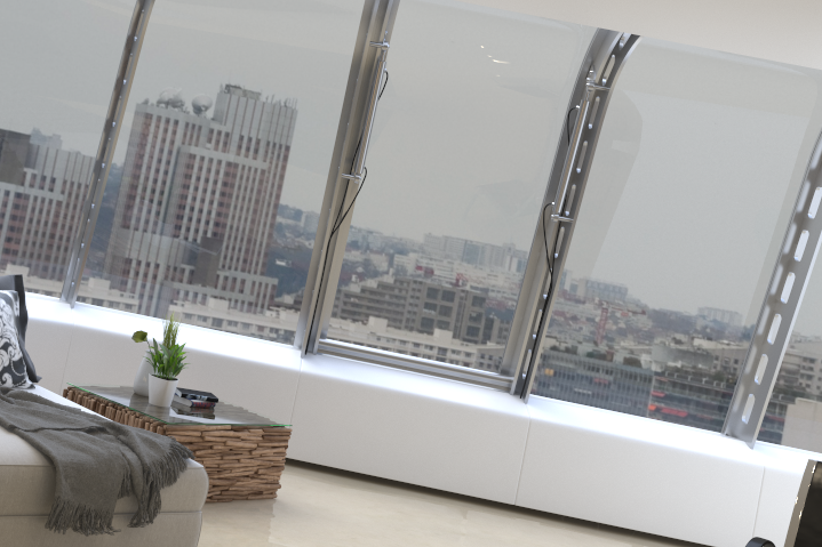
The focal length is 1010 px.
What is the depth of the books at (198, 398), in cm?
580.0
